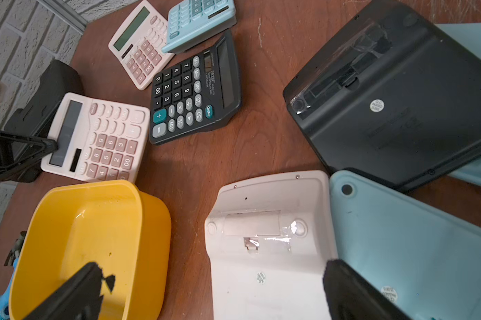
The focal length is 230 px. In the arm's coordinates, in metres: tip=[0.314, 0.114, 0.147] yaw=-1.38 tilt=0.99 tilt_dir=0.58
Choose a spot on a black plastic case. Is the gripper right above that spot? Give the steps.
Black plastic case: pixel (399, 107)
Going straight down, the gripper lands at: (284, 266)
Error right in the image ~ 0.096 m
Error up in the image ~ 0.101 m
Image right, in the arm's axes = (cos(yaw), sin(yaw)) = (cos(-1.38), sin(-1.38)) = (0.190, -0.982)
Image up, in the arm's axes = (-sin(yaw), cos(yaw)) = (0.982, 0.190)
Move = error right * image right + error up * image up = 0.096 * (0.190, -0.982) + 0.101 * (0.982, 0.190) = (0.117, -0.075) m
Goal = tip + move = (0.314, 0.114) + (0.117, -0.075) = (0.431, 0.039) m
Distance to move = sqrt(0.117**2 + (-0.075)**2) = 0.139 m
Lined up (within 0.02 m)? 0.139 >= 0.02, so no
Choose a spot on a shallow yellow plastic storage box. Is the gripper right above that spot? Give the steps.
Shallow yellow plastic storage box: pixel (100, 222)
Going straight down, the gripper lands at: (284, 266)
Error right in the image ~ -0.289 m
Error up in the image ~ 0.048 m
Image right, in the arm's axes = (cos(yaw), sin(yaw)) = (cos(-1.38), sin(-1.38)) = (0.190, -0.982)
Image up, in the arm's axes = (-sin(yaw), cos(yaw)) = (0.982, 0.190)
Move = error right * image right + error up * image up = -0.289 * (0.190, -0.982) + 0.048 * (0.982, 0.190) = (-0.008, 0.293) m
Goal = tip + move = (0.314, 0.114) + (-0.008, 0.293) = (0.306, 0.407) m
Distance to move = sqrt((-0.008)**2 + 0.293**2) = 0.293 m
Lined up (within 0.02 m)? 0.293 >= 0.02, so no
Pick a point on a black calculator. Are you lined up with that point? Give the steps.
Black calculator: pixel (196, 90)
Going straight down, the gripper lands at: (284, 266)
Error right in the image ~ -0.102 m
Error up in the image ~ 0.197 m
Image right, in the arm's axes = (cos(yaw), sin(yaw)) = (cos(-1.38), sin(-1.38)) = (0.190, -0.982)
Image up, in the arm's axes = (-sin(yaw), cos(yaw)) = (0.982, 0.190)
Move = error right * image right + error up * image up = -0.102 * (0.190, -0.982) + 0.197 * (0.982, 0.190) = (0.174, 0.138) m
Goal = tip + move = (0.314, 0.114) + (0.174, 0.138) = (0.488, 0.252) m
Distance to move = sqrt(0.174**2 + 0.138**2) = 0.222 m
Lined up (within 0.02 m)? 0.222 >= 0.02, so no
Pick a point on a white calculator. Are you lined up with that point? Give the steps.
White calculator: pixel (100, 129)
Going straight down, the gripper lands at: (284, 266)
Error right in the image ~ -0.251 m
Error up in the image ~ 0.165 m
Image right, in the arm's axes = (cos(yaw), sin(yaw)) = (cos(-1.38), sin(-1.38)) = (0.190, -0.982)
Image up, in the arm's axes = (-sin(yaw), cos(yaw)) = (0.982, 0.190)
Move = error right * image right + error up * image up = -0.251 * (0.190, -0.982) + 0.165 * (0.982, 0.190) = (0.114, 0.278) m
Goal = tip + move = (0.314, 0.114) + (0.114, 0.278) = (0.428, 0.392) m
Distance to move = sqrt(0.114**2 + 0.278**2) = 0.300 m
Lined up (within 0.02 m)? 0.300 >= 0.02, so no
